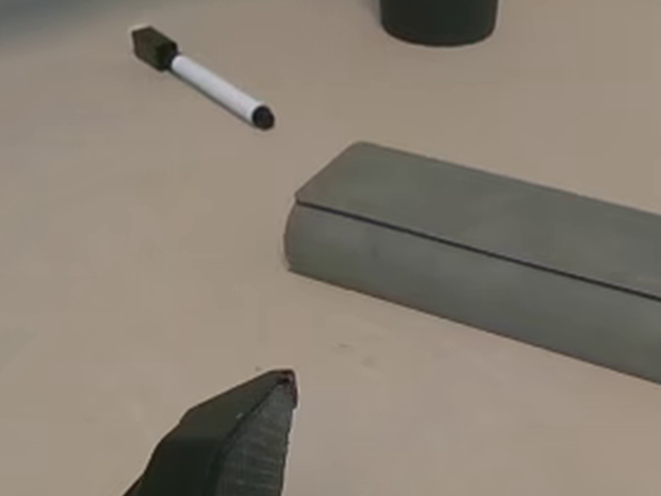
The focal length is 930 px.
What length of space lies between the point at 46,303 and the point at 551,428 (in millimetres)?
173

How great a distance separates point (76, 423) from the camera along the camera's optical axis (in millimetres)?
278

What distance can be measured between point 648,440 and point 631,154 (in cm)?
17.4

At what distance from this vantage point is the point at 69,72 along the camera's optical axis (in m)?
0.48

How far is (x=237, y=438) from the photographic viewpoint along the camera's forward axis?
10.8cm

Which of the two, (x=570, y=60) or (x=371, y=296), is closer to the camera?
(x=371, y=296)

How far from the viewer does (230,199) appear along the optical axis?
37.7cm

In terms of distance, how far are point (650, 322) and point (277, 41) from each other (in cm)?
30.4

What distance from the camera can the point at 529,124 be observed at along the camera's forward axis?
425 millimetres

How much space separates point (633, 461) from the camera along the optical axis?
0.25 m

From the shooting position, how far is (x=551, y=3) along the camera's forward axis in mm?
552

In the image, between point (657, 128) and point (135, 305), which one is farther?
point (657, 128)

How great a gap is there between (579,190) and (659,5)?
0.23m

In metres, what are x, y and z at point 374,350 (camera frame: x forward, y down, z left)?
(0.298, 0.033, -0.014)

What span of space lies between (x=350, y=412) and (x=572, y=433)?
6.6 centimetres

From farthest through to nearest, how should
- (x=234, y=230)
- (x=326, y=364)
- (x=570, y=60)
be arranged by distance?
(x=570, y=60)
(x=234, y=230)
(x=326, y=364)

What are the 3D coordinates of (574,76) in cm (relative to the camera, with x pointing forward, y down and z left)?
(46.6, -8.6, -12.3)

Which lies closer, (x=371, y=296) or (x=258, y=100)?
(x=371, y=296)

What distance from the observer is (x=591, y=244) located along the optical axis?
0.29 m

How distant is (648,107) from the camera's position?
43.5cm

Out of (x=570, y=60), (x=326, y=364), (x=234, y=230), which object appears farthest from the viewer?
(x=570, y=60)

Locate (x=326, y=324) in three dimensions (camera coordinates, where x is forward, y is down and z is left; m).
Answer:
(0.310, 0.026, 0.001)
